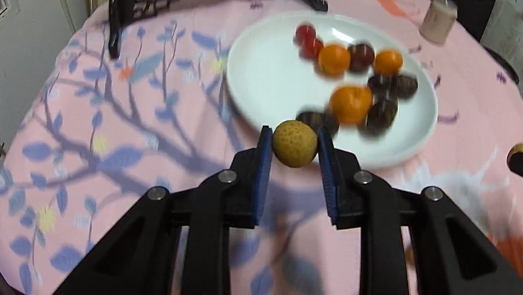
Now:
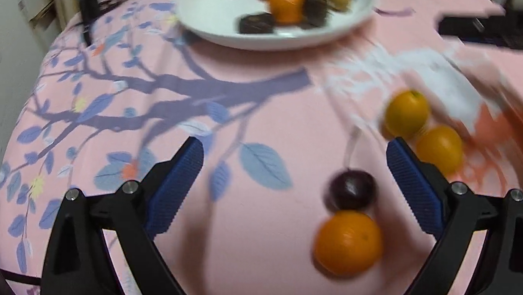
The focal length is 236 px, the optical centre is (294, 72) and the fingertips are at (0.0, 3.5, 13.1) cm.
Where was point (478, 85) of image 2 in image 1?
[492, 214]
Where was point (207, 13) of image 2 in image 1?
[259, 77]
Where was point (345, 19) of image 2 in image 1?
[406, 134]
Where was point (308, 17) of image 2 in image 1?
[369, 124]
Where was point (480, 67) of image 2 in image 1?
[499, 192]
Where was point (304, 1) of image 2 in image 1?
[370, 108]
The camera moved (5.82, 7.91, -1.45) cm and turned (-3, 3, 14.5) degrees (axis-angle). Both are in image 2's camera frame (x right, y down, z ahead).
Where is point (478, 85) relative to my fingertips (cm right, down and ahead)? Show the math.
Same point in image 1: (492, 214)
Lens distortion: too large to triangulate
Depth by eye ≈ 19.6 cm
Right of the camera ≈ 19.9 cm
Down from the camera ≈ 1.5 cm
From the fingertips = (right, down, depth) - fingertips = (19.9, 1.5, 19.6) - (0.0, 3.5, 13.1) = (19.9, -2.0, 6.5) cm
Between the fingers? no
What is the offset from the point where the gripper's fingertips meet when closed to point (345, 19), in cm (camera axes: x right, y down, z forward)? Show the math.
Same point in image 1: (406, 134)
Lens distortion: large, but it has little effect on this depth
Corrected for the turn = (406, 134) rotated by (3, -3, -14.5) degrees = (400, 92)
Shift in y = 92 - 19 = 73 px
Pixels from centre = 92 - 72 = 20 px
Depth = (focal length · move down - pixels from centre · move ahead) / shift = (236 · 7.91 - 20 · (-1.45)) / 73 = (1866.76 - (-29)) / 73 = 1895.76 / 73 = 26.0 cm
Right of the camera ≈ 5.9 cm
Down from the camera ≈ -6.0 cm
From the fingertips = (right, down, depth) - fingertips = (5.9, -6.0, 26.0) - (0.0, 3.5, 13.1) = (5.9, -9.5, 12.9) cm
Between the fingers? no
